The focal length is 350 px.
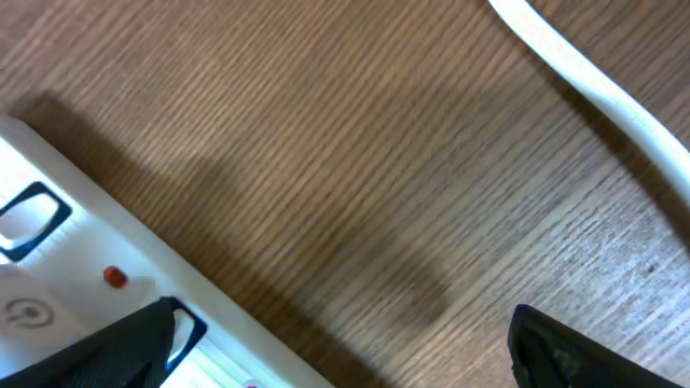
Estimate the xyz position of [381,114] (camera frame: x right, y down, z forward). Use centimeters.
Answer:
(1.3, -2.6, 11.7)

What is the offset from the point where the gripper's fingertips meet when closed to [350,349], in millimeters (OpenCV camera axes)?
(3, 19, 25)

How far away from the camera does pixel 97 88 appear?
122mm

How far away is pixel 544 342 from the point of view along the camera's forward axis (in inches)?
3.10

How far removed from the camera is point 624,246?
11.3cm

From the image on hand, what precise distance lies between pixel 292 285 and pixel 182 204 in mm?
48

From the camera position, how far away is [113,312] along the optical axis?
99 mm

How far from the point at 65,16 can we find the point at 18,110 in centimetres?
3.8

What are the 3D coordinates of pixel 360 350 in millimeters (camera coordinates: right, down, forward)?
(6, 54, 119)

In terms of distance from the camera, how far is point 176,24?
0.393ft

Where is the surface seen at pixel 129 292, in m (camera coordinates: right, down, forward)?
(-0.063, 0.030, 0.103)

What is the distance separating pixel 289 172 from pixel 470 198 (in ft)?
0.200

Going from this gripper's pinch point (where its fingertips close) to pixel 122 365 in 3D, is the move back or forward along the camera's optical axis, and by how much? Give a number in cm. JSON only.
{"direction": "back", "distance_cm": 2.1}

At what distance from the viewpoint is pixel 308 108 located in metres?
0.118

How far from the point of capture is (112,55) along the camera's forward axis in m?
0.122

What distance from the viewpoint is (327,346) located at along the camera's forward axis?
12.0cm

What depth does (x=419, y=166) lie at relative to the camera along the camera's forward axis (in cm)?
11.6

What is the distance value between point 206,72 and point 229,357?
0.093 m

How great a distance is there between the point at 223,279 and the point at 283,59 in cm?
7.8

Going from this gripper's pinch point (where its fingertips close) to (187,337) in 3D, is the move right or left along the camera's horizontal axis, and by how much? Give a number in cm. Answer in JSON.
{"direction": "left", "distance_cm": 4.6}

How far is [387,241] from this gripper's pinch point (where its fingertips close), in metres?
0.033

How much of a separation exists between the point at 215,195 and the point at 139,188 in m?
0.028
